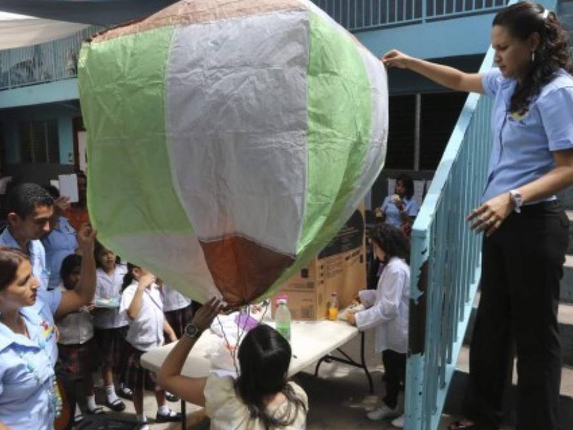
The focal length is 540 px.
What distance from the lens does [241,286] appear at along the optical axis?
4.43ft

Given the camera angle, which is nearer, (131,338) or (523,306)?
(523,306)

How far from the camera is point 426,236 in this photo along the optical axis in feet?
6.76

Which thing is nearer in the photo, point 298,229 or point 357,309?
point 298,229

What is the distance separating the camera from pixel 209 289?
1.46 m

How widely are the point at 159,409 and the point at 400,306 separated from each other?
1911 millimetres

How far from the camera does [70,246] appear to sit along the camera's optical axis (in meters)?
4.28

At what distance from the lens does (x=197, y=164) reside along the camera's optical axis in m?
1.21

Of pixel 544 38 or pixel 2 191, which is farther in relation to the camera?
pixel 2 191

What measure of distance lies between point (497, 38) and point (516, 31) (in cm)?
7

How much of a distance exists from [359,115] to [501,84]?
1330mm

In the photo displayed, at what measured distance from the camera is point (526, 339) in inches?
89.1

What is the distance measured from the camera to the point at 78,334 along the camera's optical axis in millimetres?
3798

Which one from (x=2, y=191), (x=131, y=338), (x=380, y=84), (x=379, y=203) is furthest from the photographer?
(x=2, y=191)

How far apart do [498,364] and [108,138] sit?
202 centimetres

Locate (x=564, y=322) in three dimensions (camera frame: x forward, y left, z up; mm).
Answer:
(2782, -1381, -537)

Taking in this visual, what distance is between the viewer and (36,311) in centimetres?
210

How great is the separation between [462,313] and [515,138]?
1.00m

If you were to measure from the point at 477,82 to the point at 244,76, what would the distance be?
5.81ft

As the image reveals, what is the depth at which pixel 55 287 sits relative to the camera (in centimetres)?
390

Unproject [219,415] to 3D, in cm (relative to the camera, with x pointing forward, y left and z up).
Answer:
(187, 24, -71)

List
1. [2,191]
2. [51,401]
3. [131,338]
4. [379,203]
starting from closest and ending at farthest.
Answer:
[51,401], [131,338], [379,203], [2,191]

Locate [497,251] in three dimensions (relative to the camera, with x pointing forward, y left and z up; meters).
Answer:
(2.36, -0.89, -0.16)
